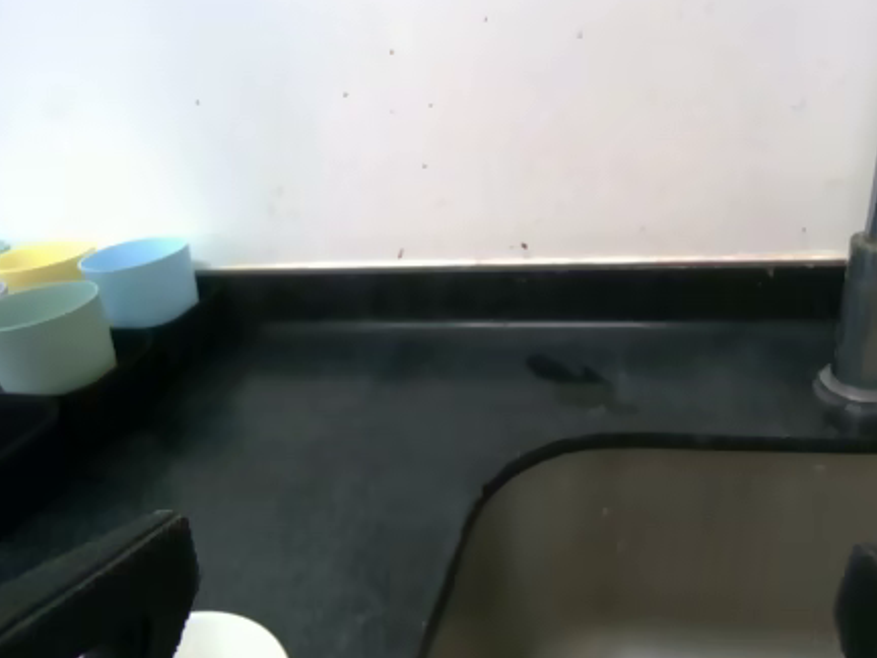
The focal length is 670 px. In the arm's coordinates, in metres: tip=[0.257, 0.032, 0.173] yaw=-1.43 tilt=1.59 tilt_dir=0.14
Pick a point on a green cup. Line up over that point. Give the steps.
Green cup: at (37, 334)
Going straight down, the gripper lands: below the image
Error right in the image ~ -0.300 m
Error up in the image ~ 0.272 m
Image right, in the arm's axes = (cos(yaw), sin(yaw)) = (cos(-1.43), sin(-1.43)) = (0.140, -0.990)
Image up, in the arm's axes = (-sin(yaw), cos(yaw)) = (0.990, 0.140)
Move = error right * image right + error up * image up = -0.300 * (0.140, -0.990) + 0.272 * (0.990, 0.140) = (0.227, 0.335) m
Target = tip + move = (0.257, 0.032) + (0.227, 0.335) = (0.484, 0.367) m
Distance to move = sqrt(0.227**2 + 0.335**2) = 0.405 m
Lined up already (within 0.02 m)? 0.405 >= 0.02, so no
